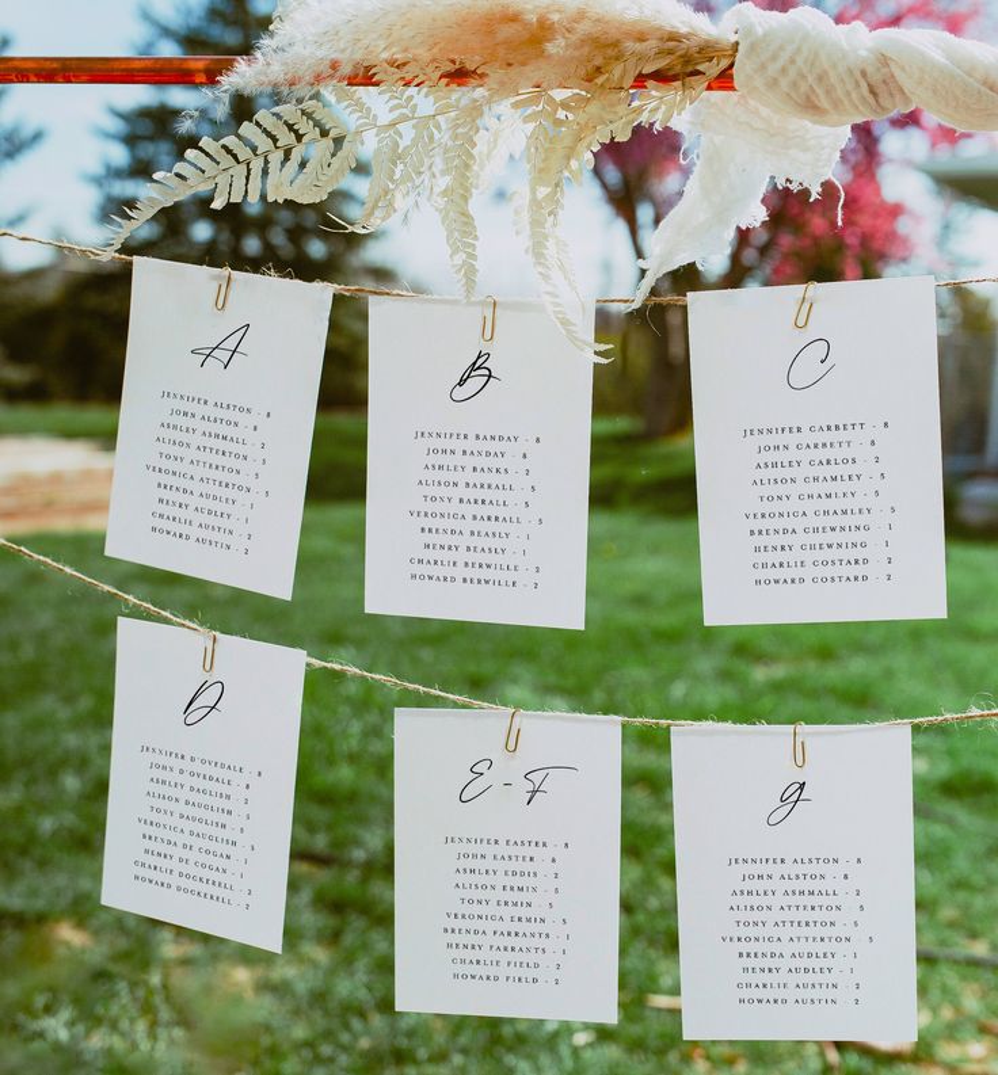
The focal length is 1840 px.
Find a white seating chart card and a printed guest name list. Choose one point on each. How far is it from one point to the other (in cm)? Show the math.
White seating chart card: pixel (819, 453), depth ≈ 98.5 cm
Printed guest name list: pixel (217, 423), depth ≈ 105.4 cm
Gap in the image plane ≈ 33.3 cm
Depth gap = 105.4 - 98.5 = 6.9 cm
Straight-line distance = √(gap in the image plane² + depth gap²) = √(33.3² + 6.9²) = 34.0 cm
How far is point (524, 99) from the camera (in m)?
0.964
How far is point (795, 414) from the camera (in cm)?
98.6
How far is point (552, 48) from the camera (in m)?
0.924
